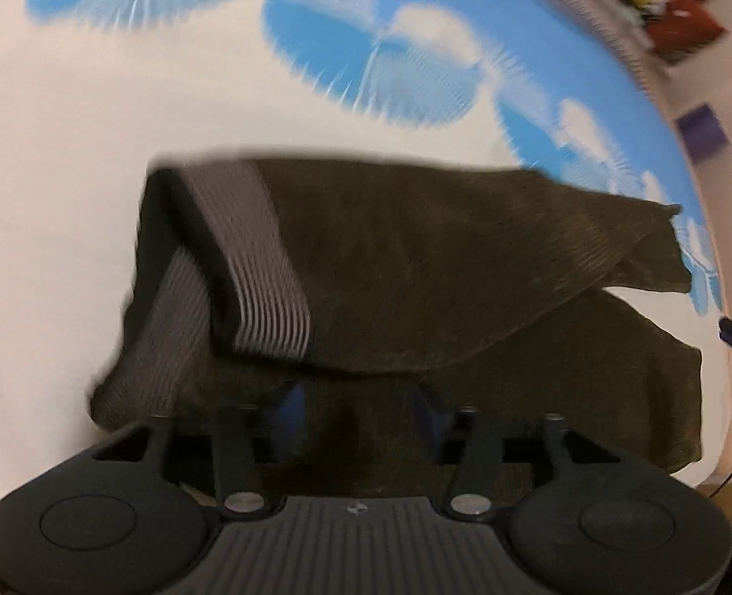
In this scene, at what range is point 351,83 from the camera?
313mm

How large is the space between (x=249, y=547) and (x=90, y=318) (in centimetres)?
19.3

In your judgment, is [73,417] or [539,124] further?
[539,124]

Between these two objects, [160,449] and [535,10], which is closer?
[160,449]

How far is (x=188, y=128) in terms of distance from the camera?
233 millimetres

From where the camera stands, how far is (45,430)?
149mm

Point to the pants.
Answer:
(422,273)

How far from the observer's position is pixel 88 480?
0.179 feet

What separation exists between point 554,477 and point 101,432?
21.1 centimetres

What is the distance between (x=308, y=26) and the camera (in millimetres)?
310

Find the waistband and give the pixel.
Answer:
(262, 273)

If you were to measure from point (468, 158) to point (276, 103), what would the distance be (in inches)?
7.68

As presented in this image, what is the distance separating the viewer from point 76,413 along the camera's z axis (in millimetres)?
161

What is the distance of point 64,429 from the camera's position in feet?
0.51

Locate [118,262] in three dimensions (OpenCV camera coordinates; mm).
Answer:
(-146, -21, 194)

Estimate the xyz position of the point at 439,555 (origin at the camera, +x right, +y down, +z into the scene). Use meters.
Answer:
(0.011, 0.039, 0.048)

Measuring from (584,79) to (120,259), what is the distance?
875 millimetres

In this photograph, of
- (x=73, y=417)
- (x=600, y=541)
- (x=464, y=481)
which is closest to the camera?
(x=600, y=541)

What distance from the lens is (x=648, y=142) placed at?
746 millimetres
